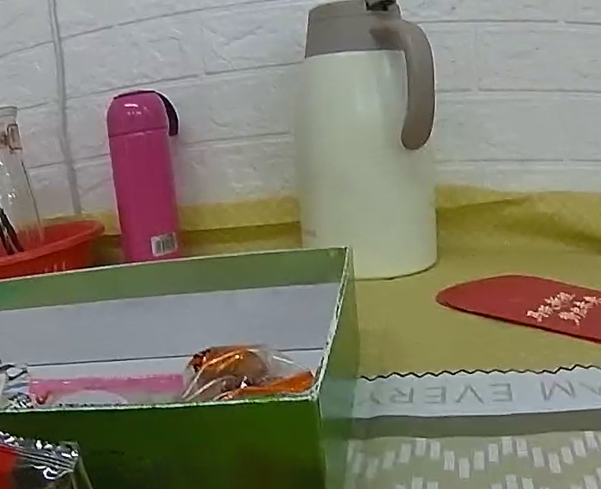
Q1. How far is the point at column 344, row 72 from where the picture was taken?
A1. approximately 55.9 cm

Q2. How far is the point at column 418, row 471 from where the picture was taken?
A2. approximately 26.9 cm

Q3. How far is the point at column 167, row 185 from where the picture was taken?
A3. approximately 65.4 cm

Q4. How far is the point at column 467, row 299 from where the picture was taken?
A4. approximately 48.9 cm

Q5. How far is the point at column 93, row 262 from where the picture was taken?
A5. approximately 68.3 cm

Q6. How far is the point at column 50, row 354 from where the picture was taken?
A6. approximately 44.2 cm

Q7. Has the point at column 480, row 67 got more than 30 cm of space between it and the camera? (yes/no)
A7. yes

